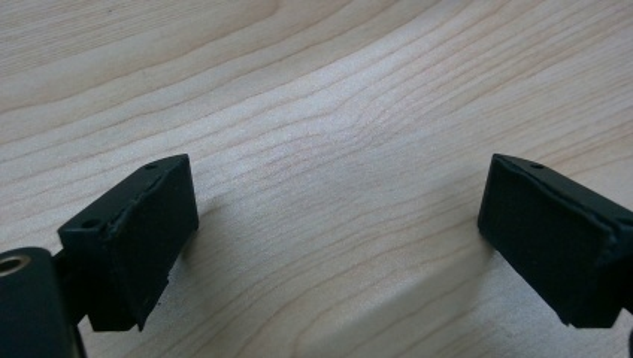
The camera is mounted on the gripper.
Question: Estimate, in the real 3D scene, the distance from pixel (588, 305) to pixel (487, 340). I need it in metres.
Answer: Around 0.033 m, point to point.

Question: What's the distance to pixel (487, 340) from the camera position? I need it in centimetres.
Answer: 8.7 cm from the camera.

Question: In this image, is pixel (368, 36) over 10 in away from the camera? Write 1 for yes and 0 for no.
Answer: 0

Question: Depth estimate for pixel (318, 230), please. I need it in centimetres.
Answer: I'd estimate 10.0 cm.

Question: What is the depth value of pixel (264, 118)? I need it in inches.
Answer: Its depth is about 4.5 in.

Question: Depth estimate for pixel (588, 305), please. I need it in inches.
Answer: Its depth is about 2.4 in.

